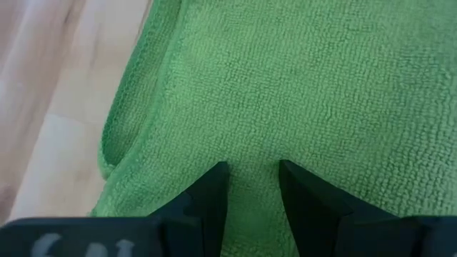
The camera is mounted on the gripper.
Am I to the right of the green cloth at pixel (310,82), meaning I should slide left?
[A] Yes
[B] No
B
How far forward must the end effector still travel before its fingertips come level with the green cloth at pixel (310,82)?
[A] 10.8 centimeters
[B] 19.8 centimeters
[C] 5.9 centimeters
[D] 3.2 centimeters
D
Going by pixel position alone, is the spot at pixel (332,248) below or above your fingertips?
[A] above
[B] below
B
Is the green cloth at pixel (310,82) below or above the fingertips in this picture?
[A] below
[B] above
B
